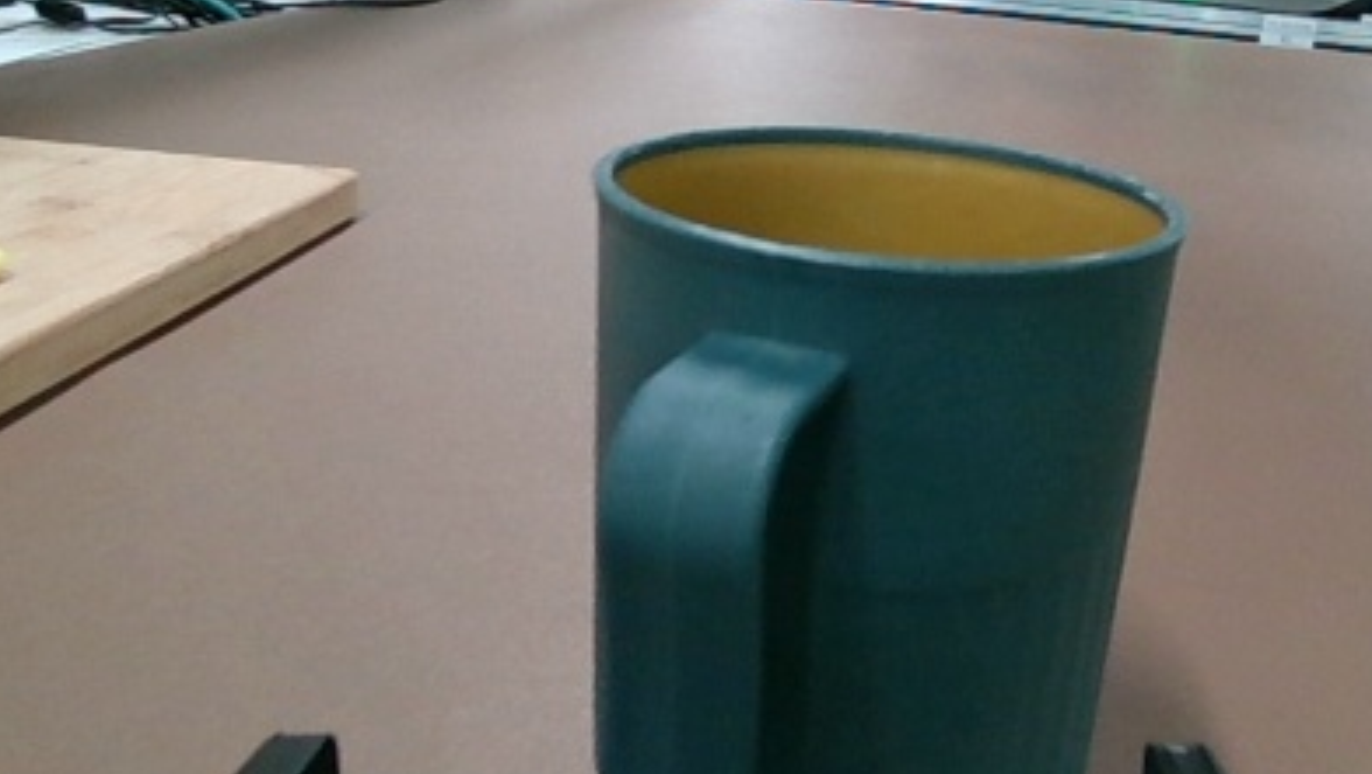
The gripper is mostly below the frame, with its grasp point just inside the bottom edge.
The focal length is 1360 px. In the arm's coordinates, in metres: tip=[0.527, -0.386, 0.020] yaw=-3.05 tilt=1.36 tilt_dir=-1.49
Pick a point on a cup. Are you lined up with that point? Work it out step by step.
Cup: pixel (880, 341)
Going straight down, the gripper lands at: (748, 766)
Gap right in the picture ~ 0.011 m
Gap up in the picture ~ 0.003 m
Picture right, in the arm's axes = (cos(yaw), sin(yaw)) = (cos(-3.05), sin(-3.05)) = (-0.996, -0.091)
Picture up, in the arm's axes = (-sin(yaw), cos(yaw)) = (0.091, -0.996)
Move = gap right * picture right + gap up * picture up = 0.011 * (-0.996, -0.091) + 0.003 * (0.091, -0.996) = (-0.011, -0.004) m
Target = tip + move = (0.527, -0.386) + (-0.011, -0.004) = (0.516, -0.390) m
Distance to move = sqrt((-0.011)**2 + (-0.004)**2) = 0.012 m
Lined up (within 0.02 m)? 0.012 < 0.02, so yes
